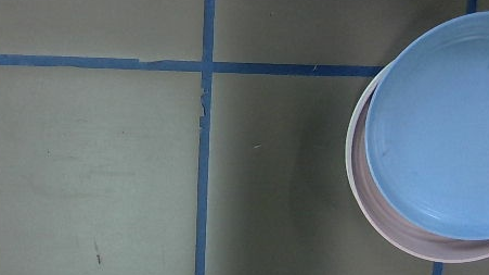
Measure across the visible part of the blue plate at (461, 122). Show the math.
Actual size ≈ 19.9 cm
Edge pixels: (460, 16), (460, 238)
Apparent size = 238 - 16 = 222 px
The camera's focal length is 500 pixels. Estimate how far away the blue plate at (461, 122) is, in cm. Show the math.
Depth = focal length × actual size / apparent size = 500 × 19.9 / 222 = 44.8 cm
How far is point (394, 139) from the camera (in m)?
0.47
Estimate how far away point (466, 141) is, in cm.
48.0
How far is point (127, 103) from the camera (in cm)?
48.7
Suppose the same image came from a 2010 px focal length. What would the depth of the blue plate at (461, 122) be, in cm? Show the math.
Depth = focal length × actual size / apparent size = 2010 × 19.9 / 222 = 180.2 cm
